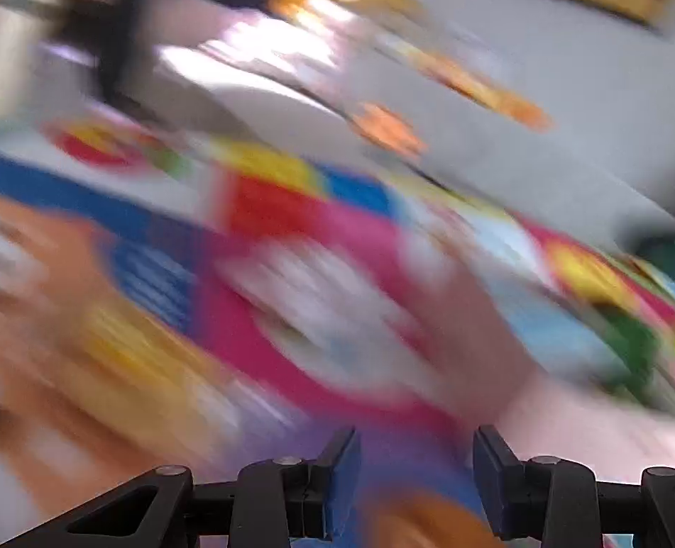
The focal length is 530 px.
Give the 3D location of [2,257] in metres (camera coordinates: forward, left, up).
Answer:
(0.242, 0.179, 0.012)

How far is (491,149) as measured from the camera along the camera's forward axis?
1.451m

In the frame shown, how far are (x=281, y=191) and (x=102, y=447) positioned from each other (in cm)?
33.4

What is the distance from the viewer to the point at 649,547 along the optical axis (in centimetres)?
7.1

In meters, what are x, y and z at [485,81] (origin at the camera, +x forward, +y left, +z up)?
(1.689, -0.486, 0.666)

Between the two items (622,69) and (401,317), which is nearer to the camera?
(401,317)

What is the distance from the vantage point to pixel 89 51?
2.085 metres

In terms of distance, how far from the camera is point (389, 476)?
239 mm

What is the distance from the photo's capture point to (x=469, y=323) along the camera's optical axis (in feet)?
1.098

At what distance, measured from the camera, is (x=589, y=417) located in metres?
0.246

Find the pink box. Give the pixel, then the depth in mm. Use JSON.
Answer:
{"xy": [591, 408], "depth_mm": 245}

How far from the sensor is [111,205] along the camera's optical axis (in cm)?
34.8

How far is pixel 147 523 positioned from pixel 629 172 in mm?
1572

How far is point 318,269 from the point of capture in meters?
0.373

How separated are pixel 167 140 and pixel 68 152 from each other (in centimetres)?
10.8

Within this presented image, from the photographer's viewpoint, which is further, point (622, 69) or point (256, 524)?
point (622, 69)

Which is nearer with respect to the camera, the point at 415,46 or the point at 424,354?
the point at 424,354

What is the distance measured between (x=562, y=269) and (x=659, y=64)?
44.54 inches
